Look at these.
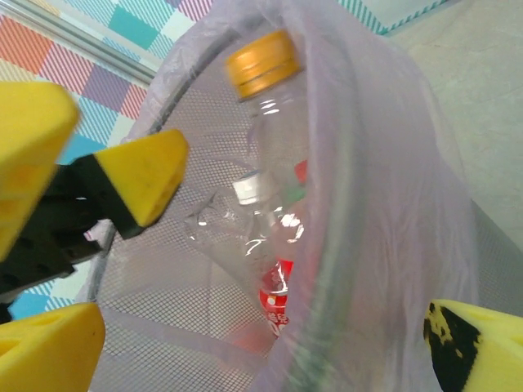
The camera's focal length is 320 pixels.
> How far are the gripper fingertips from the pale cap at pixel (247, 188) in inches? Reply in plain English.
roughly 7.8 inches
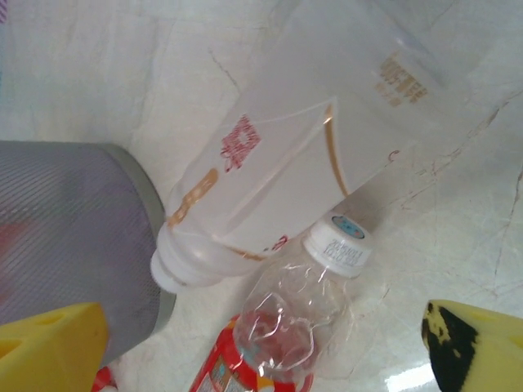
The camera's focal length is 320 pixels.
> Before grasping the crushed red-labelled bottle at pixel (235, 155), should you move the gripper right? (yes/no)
no
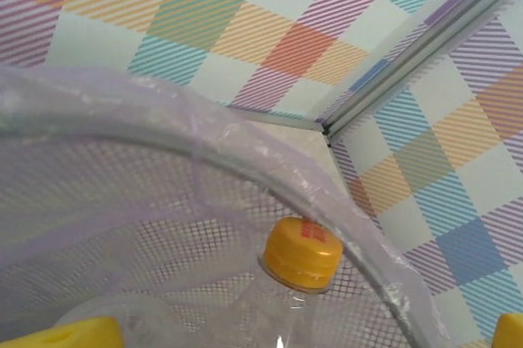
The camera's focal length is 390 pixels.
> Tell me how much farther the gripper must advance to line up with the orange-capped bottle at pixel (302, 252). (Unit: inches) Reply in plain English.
Estimated 2.0 inches.
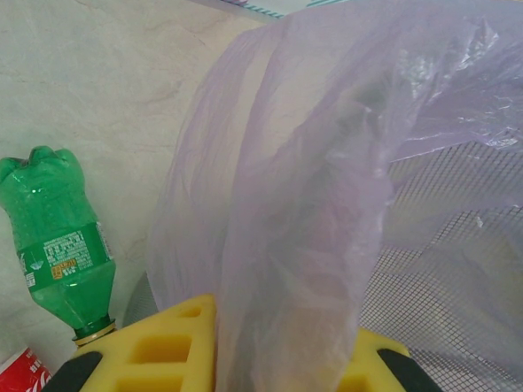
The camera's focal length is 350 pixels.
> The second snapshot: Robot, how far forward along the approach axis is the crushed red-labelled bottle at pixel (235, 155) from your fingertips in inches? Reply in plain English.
Estimated 2.3 inches.
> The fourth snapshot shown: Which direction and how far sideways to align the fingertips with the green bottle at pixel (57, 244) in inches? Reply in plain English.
That's 4.9 inches left.
